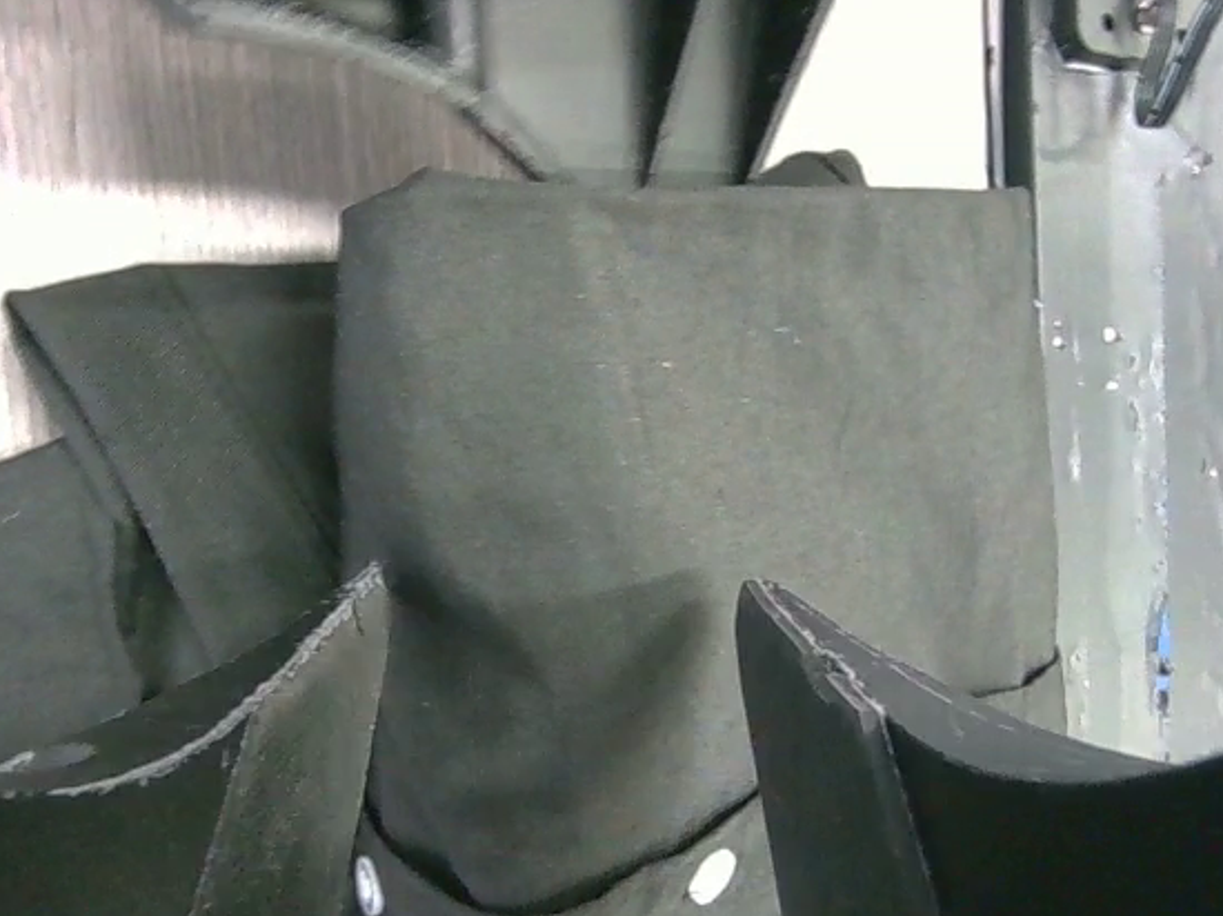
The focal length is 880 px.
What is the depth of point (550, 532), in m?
0.149
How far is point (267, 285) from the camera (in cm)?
17.8
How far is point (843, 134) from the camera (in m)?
0.254
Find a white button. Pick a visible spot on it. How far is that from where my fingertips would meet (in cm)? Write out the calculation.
Where the fingertips would meet: pixel (569, 596), depth ≈ 14.9 cm
White button: pixel (712, 879), depth ≈ 17.3 cm
Forward = object depth − fingertip depth = 17.3 − 14.9 = 2.4 cm
Right of the fingertips ≈ 2.8 cm
Down from the fingertips ≈ 5.9 cm
Distance = √(forward² + right² + down²) = √(2.4² + 2.8² + 5.9²) = 7.0 cm
